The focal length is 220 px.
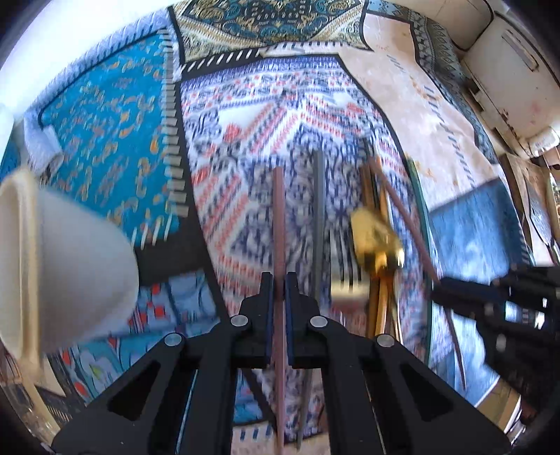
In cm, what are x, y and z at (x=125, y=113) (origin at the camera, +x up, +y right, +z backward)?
(10.7, -14.8, -14.4)

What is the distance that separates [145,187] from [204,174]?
0.155 ft

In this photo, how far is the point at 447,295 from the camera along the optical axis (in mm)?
105

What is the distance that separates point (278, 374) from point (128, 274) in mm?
113

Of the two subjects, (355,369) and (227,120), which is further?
(227,120)

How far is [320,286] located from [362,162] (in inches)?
3.82

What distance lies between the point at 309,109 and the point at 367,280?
0.137 m

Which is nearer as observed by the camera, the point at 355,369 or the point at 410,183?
the point at 355,369

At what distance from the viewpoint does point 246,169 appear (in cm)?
14.1

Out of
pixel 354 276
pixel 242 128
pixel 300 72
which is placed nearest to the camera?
pixel 354 276

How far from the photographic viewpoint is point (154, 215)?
0.423ft

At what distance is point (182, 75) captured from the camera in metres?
0.158

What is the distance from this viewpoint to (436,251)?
0.472 ft

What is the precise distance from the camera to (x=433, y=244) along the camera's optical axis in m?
0.145

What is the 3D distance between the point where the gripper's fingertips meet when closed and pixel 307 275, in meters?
0.017

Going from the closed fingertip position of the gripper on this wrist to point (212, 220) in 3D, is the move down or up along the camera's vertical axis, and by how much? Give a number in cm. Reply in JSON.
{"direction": "up", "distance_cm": 3.8}

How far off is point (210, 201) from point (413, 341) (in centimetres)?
18.4

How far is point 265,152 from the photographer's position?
14.6 cm

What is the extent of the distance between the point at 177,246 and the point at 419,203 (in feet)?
0.606

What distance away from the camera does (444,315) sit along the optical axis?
0.133 m

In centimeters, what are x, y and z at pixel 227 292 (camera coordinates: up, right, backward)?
(-4.1, -3.2, -12.4)

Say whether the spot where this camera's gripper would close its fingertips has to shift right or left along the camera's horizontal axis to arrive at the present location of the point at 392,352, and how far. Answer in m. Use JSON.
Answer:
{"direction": "right", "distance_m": 0.040}

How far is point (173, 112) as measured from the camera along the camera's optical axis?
0.481 feet

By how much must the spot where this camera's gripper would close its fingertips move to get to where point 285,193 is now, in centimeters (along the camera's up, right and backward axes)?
(5.6, 0.4, -1.0)

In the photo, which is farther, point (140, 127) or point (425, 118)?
point (425, 118)

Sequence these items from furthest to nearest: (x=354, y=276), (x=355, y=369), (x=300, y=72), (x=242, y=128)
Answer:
(x=300, y=72) > (x=242, y=128) > (x=354, y=276) > (x=355, y=369)

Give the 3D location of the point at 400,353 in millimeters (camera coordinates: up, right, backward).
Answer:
(-45, 42, -57)
